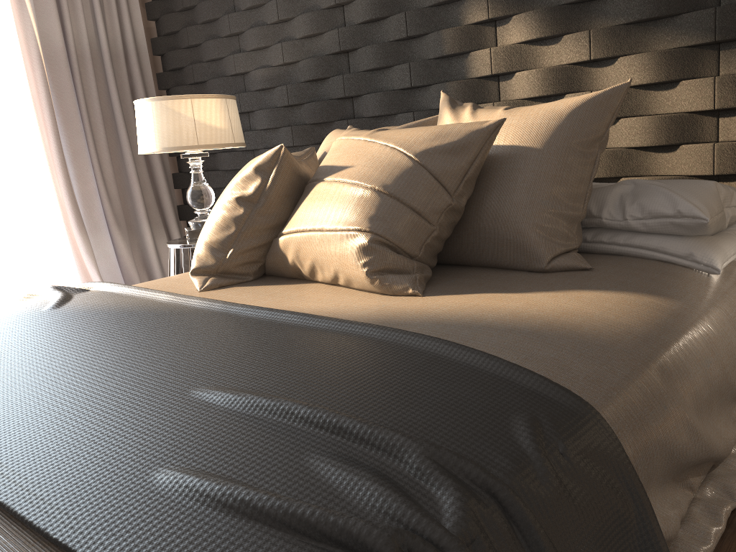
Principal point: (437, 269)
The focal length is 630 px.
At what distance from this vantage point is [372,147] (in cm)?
164

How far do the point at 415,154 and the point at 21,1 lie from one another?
284 cm

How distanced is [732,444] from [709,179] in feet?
3.37

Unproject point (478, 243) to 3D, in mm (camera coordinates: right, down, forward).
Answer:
(109, -70, 1682)

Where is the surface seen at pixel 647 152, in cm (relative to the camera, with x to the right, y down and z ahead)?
(71, -39, 212)

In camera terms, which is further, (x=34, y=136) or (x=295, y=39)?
(x=34, y=136)

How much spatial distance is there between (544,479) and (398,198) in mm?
910

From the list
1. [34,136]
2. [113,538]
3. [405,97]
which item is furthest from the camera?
[34,136]

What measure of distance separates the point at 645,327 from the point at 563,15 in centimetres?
137

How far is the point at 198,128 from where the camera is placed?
268cm

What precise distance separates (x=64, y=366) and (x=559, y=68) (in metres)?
1.79

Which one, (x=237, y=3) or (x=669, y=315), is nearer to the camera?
(x=669, y=315)

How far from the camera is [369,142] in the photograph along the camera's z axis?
1.66m

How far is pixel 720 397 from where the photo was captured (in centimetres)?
130

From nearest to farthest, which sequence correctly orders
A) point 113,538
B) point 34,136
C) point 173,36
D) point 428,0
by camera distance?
1. point 113,538
2. point 428,0
3. point 34,136
4. point 173,36

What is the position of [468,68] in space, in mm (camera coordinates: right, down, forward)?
(124, -788, 2477)

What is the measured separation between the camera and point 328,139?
7.35 feet

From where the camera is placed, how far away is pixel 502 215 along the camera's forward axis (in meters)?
1.63

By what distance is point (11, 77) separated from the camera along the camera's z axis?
321 cm

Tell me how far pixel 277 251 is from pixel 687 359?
3.55ft

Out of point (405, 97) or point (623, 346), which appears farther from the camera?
point (405, 97)

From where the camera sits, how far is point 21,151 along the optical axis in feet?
10.7

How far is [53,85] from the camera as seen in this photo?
3399 mm
